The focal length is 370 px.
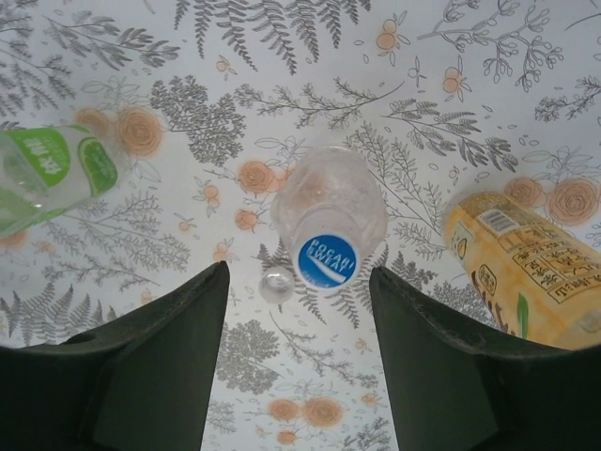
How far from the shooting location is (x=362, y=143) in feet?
0.962

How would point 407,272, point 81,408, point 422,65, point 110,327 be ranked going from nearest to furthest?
point 81,408 → point 110,327 → point 422,65 → point 407,272

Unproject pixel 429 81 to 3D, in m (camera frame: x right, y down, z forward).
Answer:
(0.095, -0.106, 0.274)

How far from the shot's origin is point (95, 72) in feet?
0.976

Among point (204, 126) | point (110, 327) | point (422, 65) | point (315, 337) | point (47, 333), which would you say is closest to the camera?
point (110, 327)

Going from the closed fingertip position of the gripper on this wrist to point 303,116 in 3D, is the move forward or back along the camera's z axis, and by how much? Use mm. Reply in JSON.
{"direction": "forward", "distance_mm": 142}

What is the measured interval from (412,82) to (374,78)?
29mm

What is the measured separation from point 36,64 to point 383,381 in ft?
1.379

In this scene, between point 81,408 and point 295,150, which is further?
point 295,150

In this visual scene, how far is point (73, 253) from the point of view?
0.355 m

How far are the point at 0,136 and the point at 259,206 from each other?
17.9cm

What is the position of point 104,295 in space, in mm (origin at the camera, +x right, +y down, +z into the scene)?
(-198, 71, 367)

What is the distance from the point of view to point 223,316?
0.454 feet

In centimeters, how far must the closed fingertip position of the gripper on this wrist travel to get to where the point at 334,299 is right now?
20.0

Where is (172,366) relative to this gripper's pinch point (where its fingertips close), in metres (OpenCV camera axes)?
(-0.029, 0.014, -0.063)

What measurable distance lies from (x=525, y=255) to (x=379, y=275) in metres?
0.100

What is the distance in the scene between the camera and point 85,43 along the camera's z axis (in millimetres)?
291

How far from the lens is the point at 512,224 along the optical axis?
216mm

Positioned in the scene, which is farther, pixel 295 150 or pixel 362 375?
pixel 362 375

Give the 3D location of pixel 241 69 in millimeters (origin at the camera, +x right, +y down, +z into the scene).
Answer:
(-47, -120, 285)

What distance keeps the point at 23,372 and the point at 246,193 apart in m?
0.276

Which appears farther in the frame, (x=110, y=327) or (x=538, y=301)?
(x=538, y=301)

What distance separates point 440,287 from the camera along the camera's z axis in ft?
1.069

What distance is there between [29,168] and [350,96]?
222 mm

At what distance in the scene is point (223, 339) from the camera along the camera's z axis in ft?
1.210

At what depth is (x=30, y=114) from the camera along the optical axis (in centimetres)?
31.5

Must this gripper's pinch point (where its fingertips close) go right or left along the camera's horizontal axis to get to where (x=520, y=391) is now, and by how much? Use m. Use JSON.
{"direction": "right", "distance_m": 0.032}
